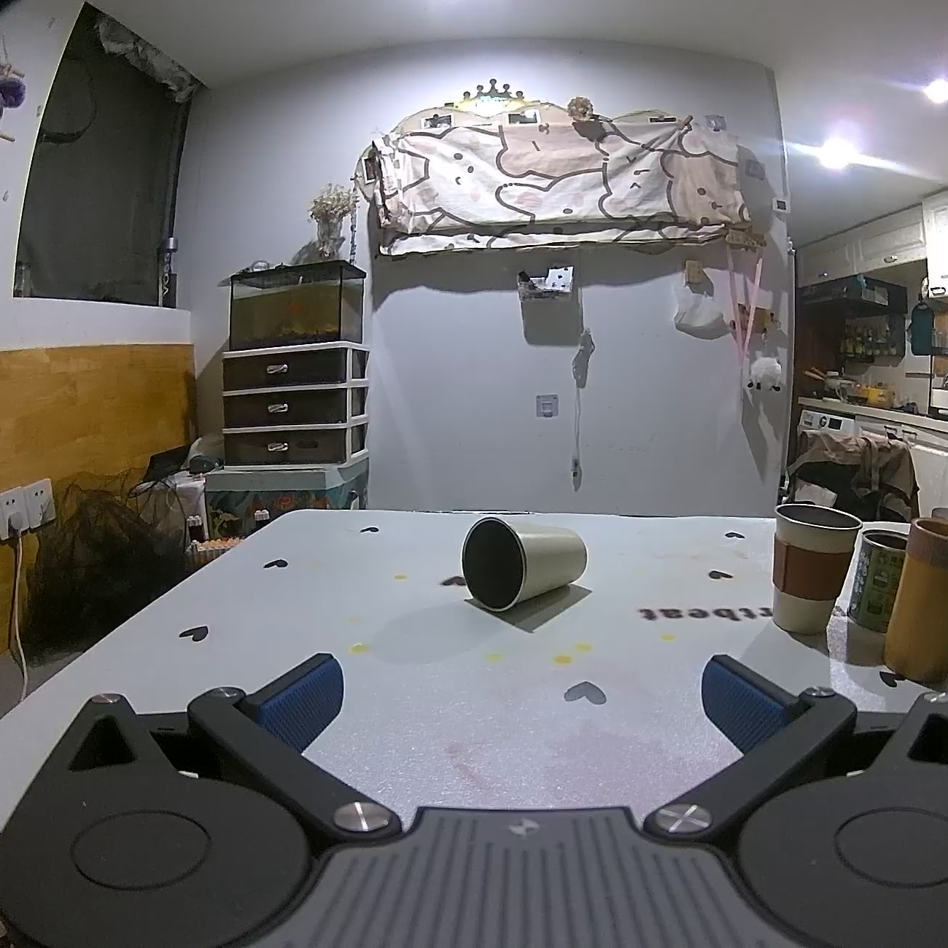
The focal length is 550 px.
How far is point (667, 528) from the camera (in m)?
0.737
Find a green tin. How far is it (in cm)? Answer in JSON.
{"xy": [878, 589], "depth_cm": 41.6}
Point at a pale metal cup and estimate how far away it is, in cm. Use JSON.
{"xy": [524, 564], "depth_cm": 44.7}
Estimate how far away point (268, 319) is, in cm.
111.0
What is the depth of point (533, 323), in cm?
127.2
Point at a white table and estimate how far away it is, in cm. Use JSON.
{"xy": [393, 657], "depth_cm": 39.5}
